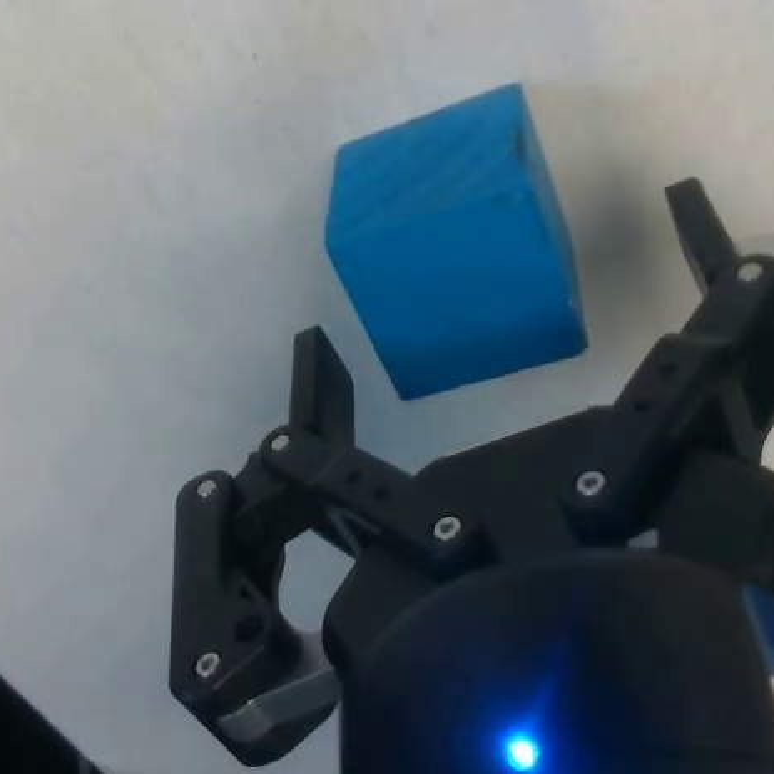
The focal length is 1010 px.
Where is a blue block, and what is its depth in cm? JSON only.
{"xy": [458, 239], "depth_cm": 22.0}
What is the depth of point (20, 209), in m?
0.287
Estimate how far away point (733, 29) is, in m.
0.236
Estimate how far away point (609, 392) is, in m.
0.309
